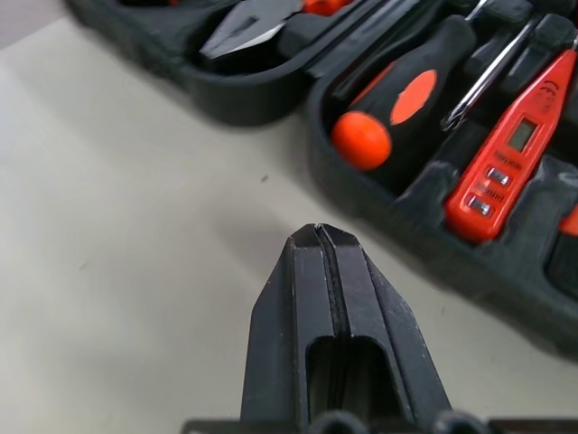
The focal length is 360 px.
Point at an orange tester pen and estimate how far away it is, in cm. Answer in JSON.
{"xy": [510, 163], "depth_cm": 11.7}
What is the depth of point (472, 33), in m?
0.147
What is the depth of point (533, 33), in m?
0.150
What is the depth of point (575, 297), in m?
0.096
